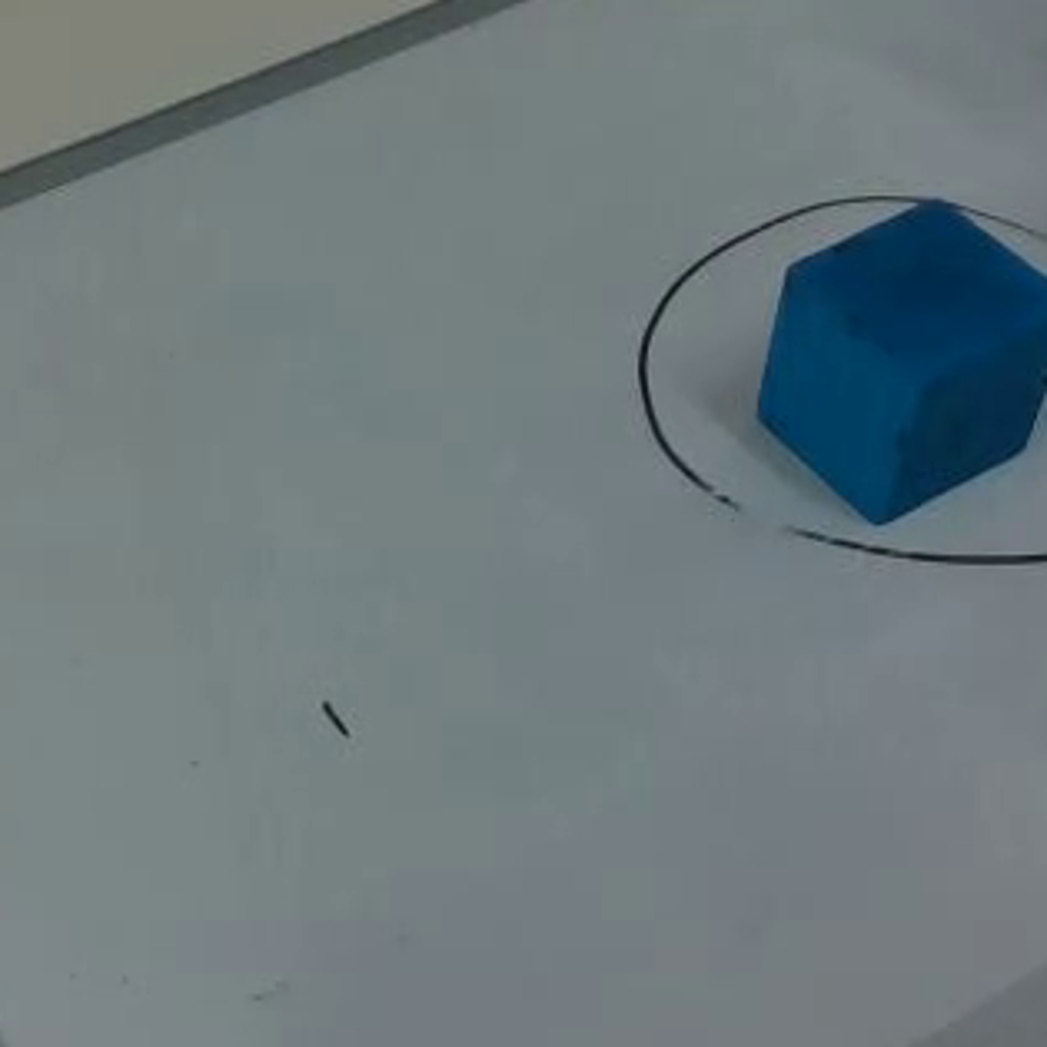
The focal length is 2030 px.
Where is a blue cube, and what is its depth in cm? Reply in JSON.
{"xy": [919, 337], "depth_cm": 48.1}
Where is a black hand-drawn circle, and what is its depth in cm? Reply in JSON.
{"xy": [845, 204], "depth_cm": 59.8}
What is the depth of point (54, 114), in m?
0.658
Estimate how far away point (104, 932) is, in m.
0.449
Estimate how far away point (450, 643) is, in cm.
49.7
